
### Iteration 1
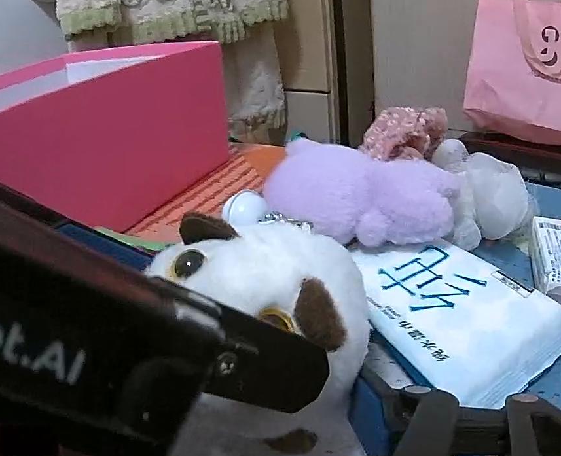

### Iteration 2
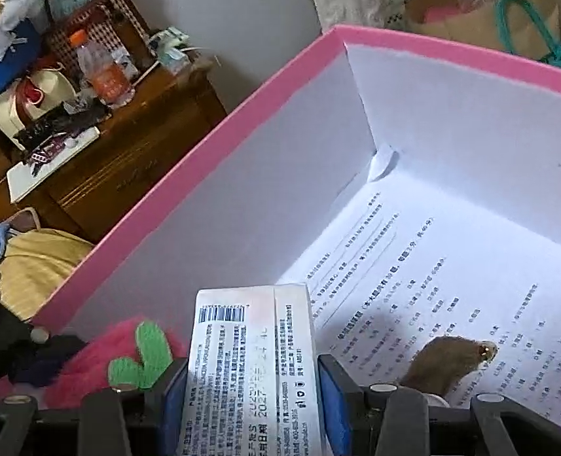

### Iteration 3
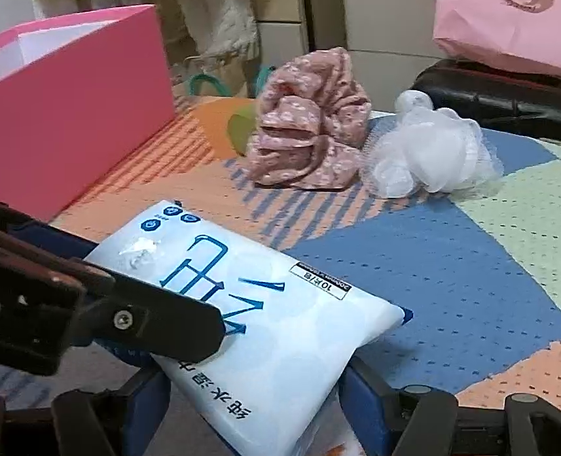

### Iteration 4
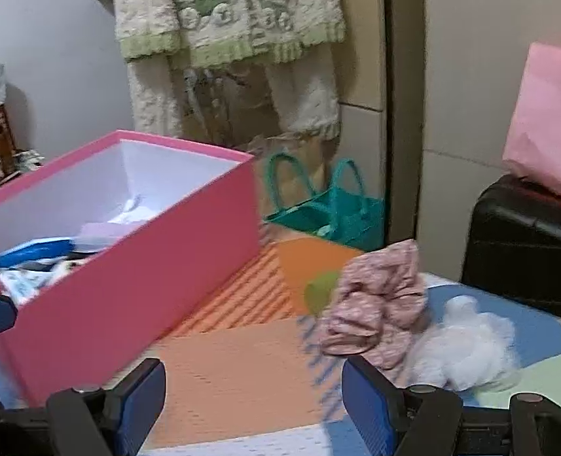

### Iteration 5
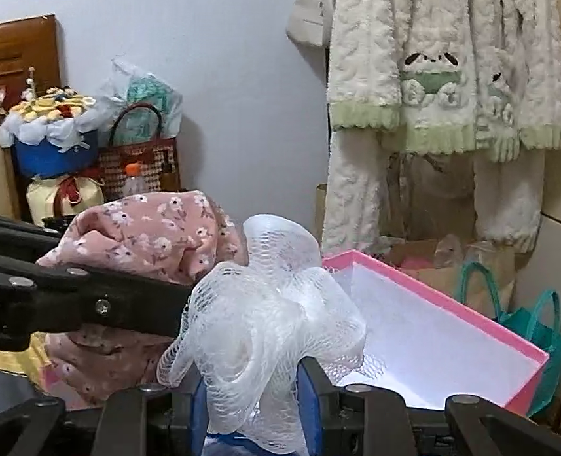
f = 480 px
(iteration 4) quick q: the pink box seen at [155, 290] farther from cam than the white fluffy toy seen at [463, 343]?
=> Yes
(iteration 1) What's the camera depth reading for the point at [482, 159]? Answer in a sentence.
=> I'd estimate 272 mm.
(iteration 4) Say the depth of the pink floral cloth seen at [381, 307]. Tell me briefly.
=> Depth: 347 mm.
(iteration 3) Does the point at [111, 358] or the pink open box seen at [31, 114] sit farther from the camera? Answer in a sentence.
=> The pink open box seen at [31, 114] is the farther one.
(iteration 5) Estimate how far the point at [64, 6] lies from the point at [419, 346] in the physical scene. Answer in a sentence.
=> It's about 1174 mm.
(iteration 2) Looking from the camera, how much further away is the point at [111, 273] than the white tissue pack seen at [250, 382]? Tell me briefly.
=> Roughly 73 mm farther from the camera.
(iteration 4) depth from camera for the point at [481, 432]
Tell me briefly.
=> Around 87 mm.
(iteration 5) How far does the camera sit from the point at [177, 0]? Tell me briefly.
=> 1193 mm, roughly.
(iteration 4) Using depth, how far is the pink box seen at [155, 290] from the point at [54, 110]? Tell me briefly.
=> Around 1278 mm.
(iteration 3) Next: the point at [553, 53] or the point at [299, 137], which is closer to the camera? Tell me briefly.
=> The point at [299, 137], it seems.
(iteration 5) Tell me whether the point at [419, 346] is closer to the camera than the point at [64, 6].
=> Yes
